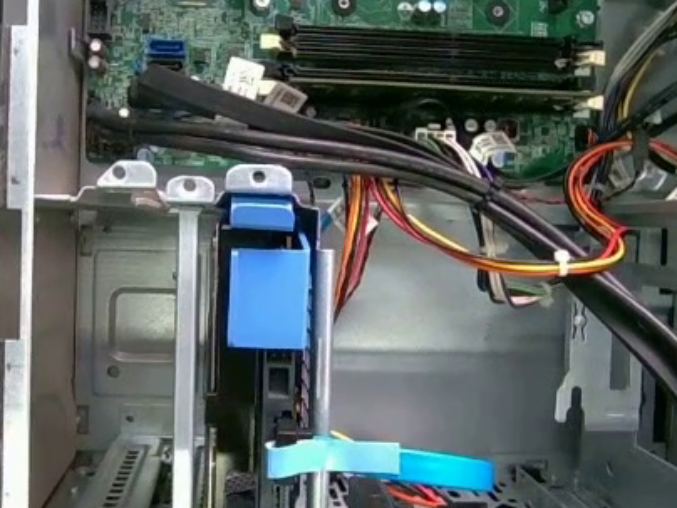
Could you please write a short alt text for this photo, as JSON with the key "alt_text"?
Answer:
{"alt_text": "Inside of an open computer case, with a green circuit board, bundled cables and blue plastic parts"}
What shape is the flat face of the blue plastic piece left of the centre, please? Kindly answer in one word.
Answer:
Rectangular
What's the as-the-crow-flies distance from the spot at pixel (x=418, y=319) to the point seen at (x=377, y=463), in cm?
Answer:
17.5
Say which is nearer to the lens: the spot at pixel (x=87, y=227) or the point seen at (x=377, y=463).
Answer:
point seen at (x=377, y=463)
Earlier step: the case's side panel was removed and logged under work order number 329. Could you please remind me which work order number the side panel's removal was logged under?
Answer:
It was logged under work order number 329.
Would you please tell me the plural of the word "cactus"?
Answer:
Cacti or cactuses
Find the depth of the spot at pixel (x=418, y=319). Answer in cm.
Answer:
34.2
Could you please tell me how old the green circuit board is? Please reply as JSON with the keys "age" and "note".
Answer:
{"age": null, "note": "The age of the circuit board can't be told from the photo."}
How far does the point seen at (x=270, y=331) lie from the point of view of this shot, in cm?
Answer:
17.3
